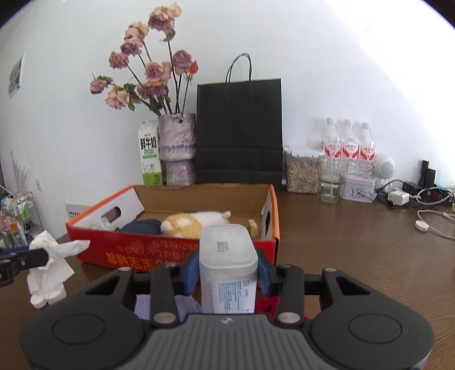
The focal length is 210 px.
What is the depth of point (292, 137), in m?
0.649
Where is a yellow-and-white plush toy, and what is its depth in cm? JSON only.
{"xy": [181, 225], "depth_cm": 30.4}
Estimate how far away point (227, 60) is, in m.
0.594
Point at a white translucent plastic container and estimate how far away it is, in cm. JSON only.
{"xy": [228, 256], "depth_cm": 12.0}
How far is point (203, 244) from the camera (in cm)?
13.0
